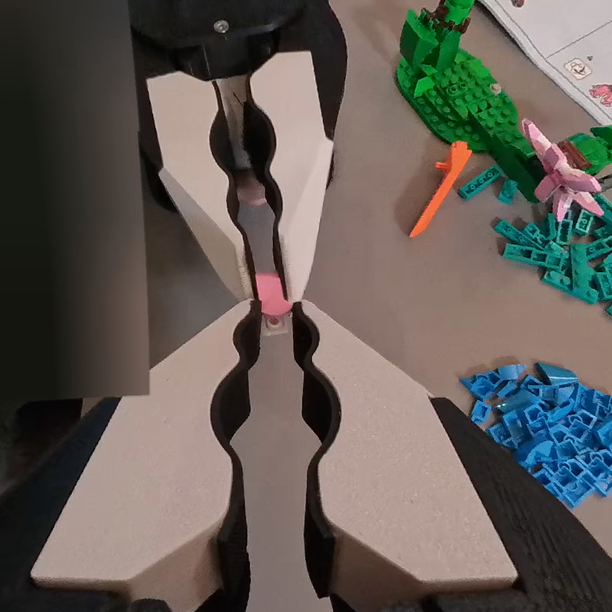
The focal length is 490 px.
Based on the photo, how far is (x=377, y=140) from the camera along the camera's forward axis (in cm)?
33.0

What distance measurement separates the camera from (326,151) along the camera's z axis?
18.0 cm

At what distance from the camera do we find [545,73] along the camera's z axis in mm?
373

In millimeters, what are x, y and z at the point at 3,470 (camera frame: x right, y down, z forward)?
(-202, 111, 303)

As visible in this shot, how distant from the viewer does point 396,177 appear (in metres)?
0.32

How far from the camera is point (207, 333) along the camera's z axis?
0.376 ft

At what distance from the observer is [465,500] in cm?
7.4

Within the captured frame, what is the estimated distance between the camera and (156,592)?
0.06 m

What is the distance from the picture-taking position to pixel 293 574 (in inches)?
8.37

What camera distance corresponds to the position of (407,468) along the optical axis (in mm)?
79
